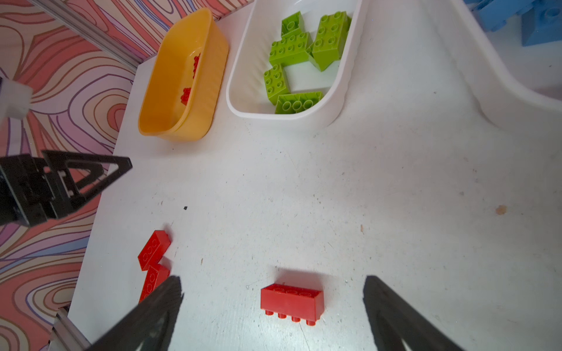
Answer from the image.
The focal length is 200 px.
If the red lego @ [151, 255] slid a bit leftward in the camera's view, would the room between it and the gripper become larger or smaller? Larger.
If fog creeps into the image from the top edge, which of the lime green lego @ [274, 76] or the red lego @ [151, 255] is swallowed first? The lime green lego.
